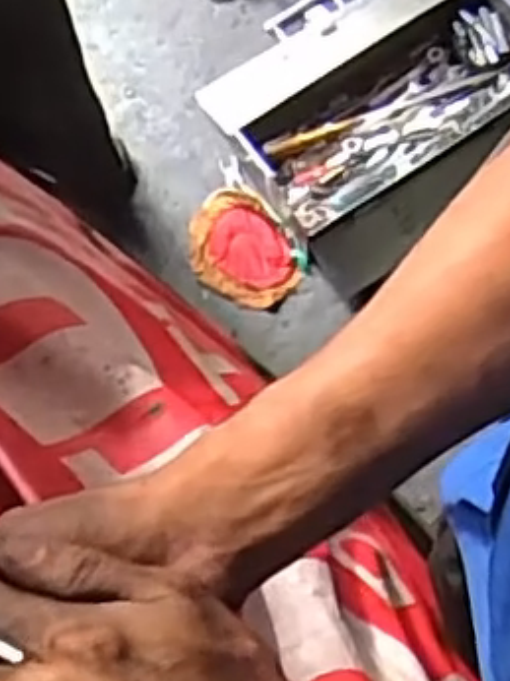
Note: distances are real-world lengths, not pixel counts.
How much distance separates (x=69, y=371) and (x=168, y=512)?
0.216m

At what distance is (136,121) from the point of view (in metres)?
1.861

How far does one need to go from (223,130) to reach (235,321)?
30.5 cm

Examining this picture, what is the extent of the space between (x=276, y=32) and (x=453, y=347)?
4.944ft

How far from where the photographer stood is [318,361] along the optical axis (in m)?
0.485

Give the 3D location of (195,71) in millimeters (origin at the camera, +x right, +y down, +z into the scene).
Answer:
(-97, -441, 1888)

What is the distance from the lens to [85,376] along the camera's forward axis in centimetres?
65.9

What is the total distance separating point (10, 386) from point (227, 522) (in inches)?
9.12

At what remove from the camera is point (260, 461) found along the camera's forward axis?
469 millimetres

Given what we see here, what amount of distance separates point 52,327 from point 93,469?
98 millimetres

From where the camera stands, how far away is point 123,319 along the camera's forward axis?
2.400ft

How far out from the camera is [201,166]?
1.855m

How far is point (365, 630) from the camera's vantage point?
64.3 centimetres

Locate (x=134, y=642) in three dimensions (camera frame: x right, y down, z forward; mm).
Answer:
(-42, 106, 420)

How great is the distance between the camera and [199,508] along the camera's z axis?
46.3cm

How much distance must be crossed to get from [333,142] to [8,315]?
3.889 feet

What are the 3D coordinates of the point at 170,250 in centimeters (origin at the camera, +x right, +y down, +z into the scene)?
(-13.0, -13.9, 179.0)

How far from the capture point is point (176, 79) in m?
1.887
